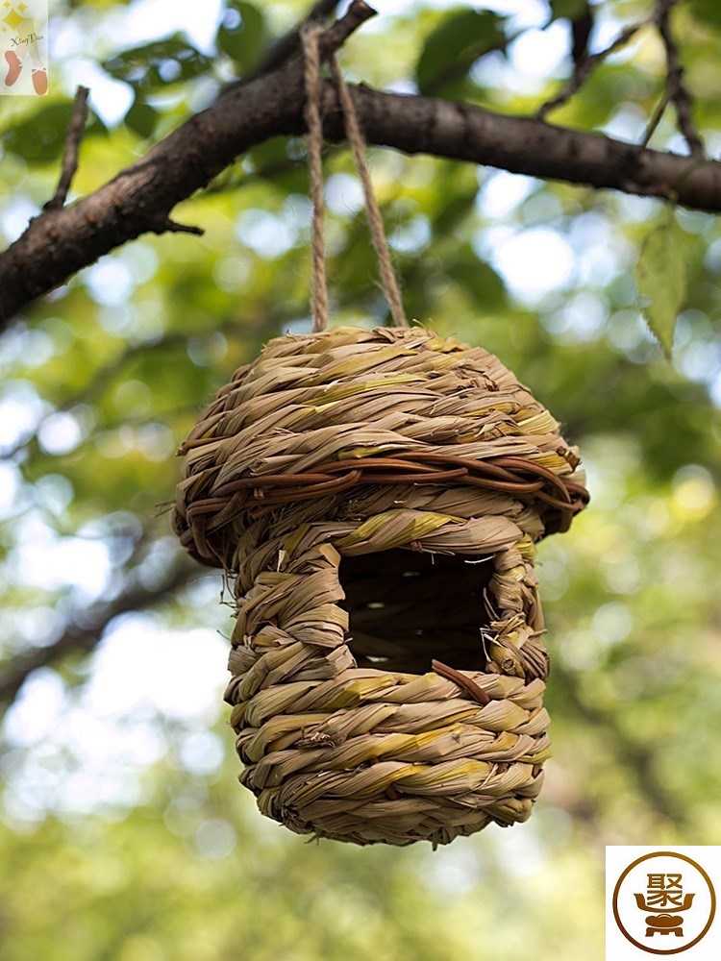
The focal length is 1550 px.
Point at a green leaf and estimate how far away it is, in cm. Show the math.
Position in the image: (662, 279)
Edges: (664, 211), (666, 356)
Span in pixels = √((666 − 664)² + (356 − 211)²) = 145 px
Physical span ≈ 4.5 cm
Distance from the camera = focal length × physical span / span in pixels = 1550 × 4.5 / 145 = 48.1 cm
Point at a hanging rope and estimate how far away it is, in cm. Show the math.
Position in the image: (317, 183)
Edges: (311, 27), (395, 324)
Span in pixels = √((395 − 311)² + (324 − 27)²) = 309 px
Physical span ≈ 8.9 cm
Distance from the camera = focal length × physical span / span in pixels = 1550 × 8.9 / 309 = 44.6 cm
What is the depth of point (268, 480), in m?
0.39
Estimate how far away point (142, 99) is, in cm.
54.0
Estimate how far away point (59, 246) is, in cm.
47.9
